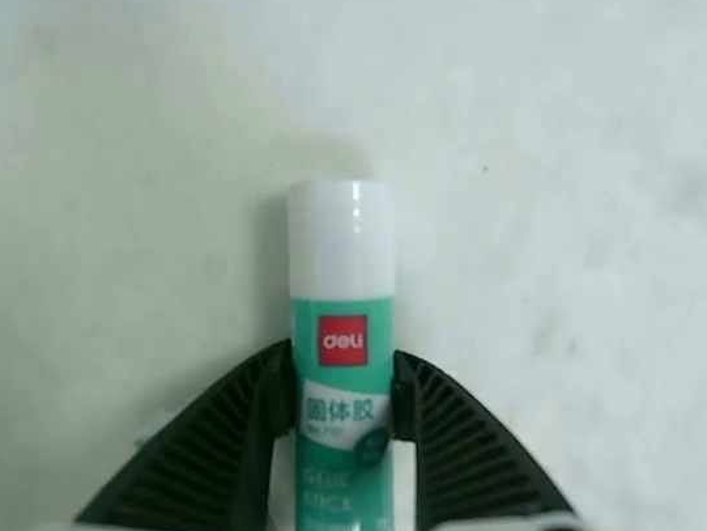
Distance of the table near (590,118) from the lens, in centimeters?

Around 14.2 cm

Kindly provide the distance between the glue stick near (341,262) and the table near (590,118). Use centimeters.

Around 7.2 cm

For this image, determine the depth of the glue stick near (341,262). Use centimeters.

Around 12.2 cm

